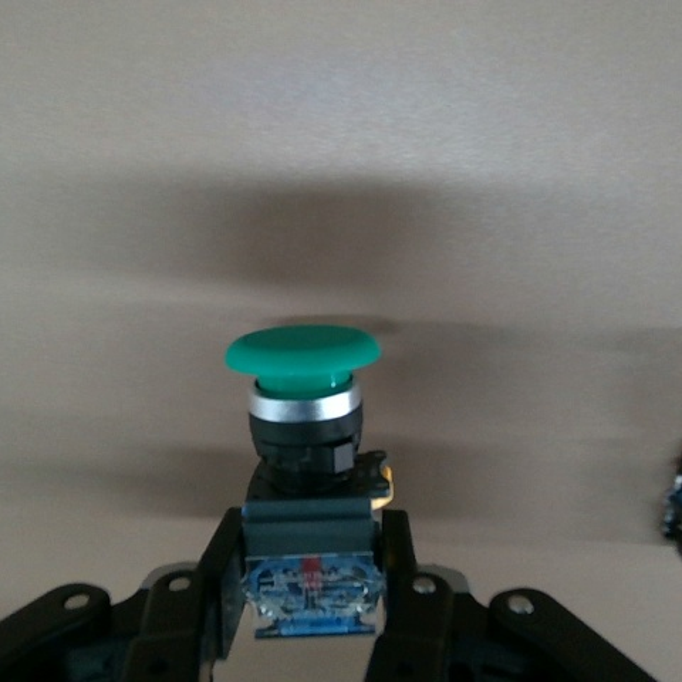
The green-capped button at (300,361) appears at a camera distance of 5.4 inches.
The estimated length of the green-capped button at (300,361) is 1.5 inches.
